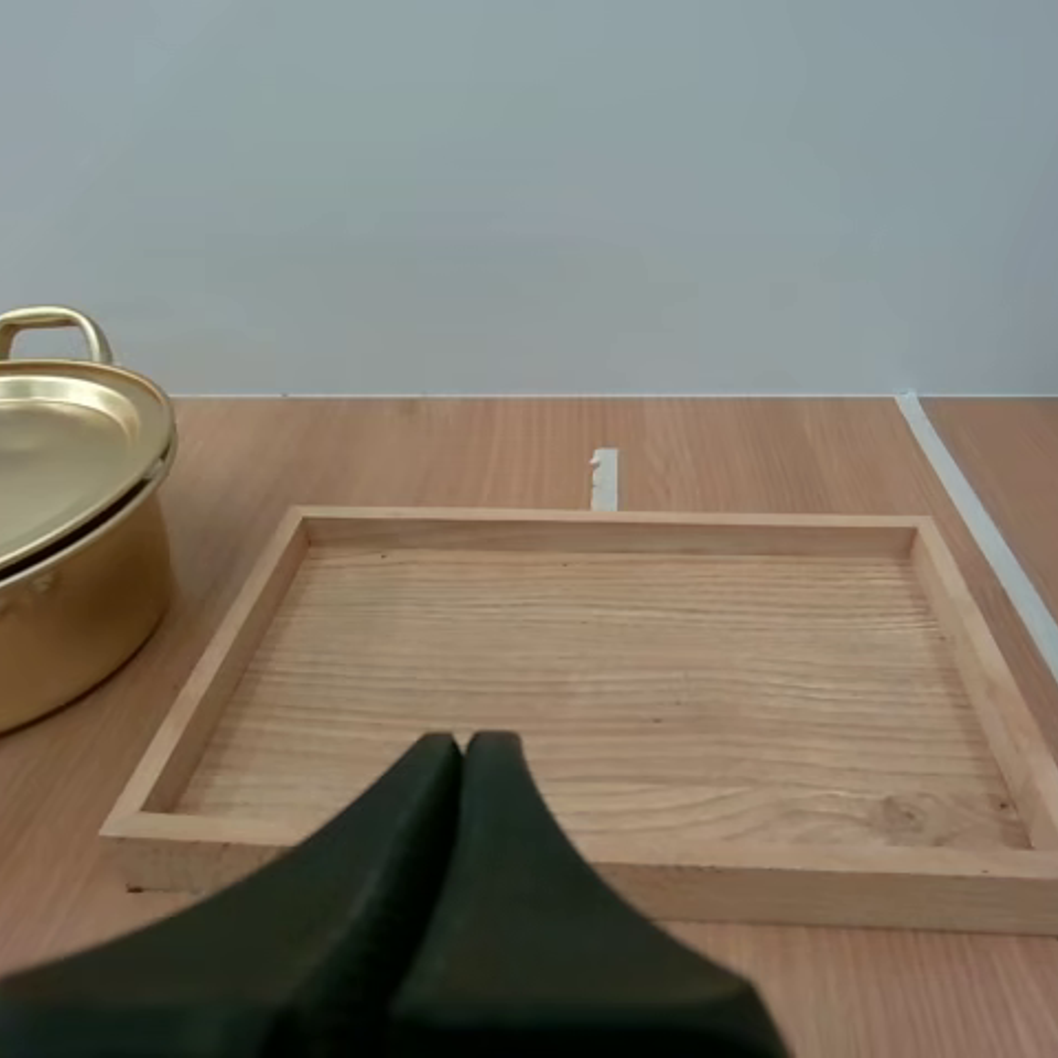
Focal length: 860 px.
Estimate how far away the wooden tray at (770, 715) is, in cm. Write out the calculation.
Actual size ≈ 26.0 cm
Opposite edges: (180, 693), (1037, 728)
Size in pixels = √((1037 − 180)² + (728 − 693)²) = 858 px
Distance = focal length × actual size / size in pixels = 860 × 26.0 / 858 = 26.1 cm
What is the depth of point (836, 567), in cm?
33.5
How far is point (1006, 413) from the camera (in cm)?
45.3
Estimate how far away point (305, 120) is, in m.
0.401
